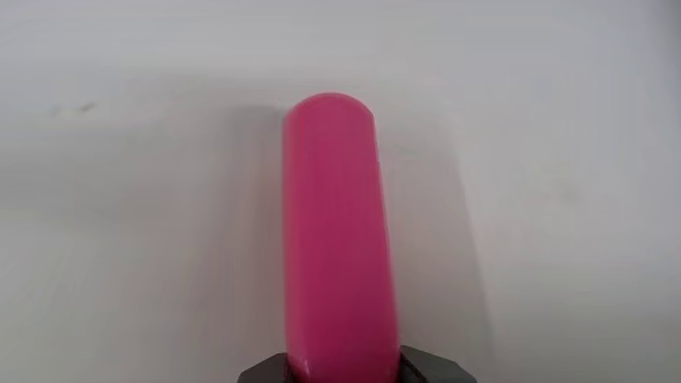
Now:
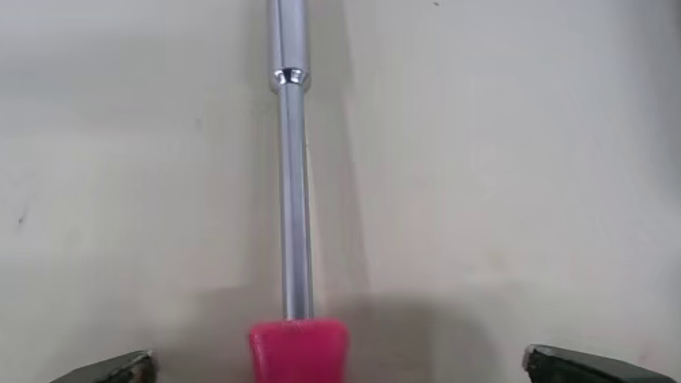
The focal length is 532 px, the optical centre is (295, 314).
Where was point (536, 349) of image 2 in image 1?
moved
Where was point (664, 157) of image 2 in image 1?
[676, 117]
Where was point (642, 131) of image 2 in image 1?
[655, 96]
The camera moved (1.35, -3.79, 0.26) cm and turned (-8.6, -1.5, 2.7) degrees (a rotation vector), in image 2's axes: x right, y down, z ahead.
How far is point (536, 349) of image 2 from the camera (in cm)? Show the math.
Same point in image 1: it moved, so can't triangulate
Depth by eye: about 9.2 cm
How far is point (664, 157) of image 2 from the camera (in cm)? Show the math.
Same point in image 1: (676, 117)
Lens distortion: small
Corrected for the turn = (676, 117) rotated by (8.6, 1.5, -2.7) degrees = (715, -6)
Disparity in y = -6 - 157 = -163 px
Pixels from centre = -6 - 314 = -320 px
Depth = (focal length * move down - pixels from centre * move ahead) / disparity = (532 * (-3.79) - (-320) * 0.26) / (-163) = (-2016.28 - (-83.2)) / (-163) = -1933.08 / (-163) = 11.9 cm
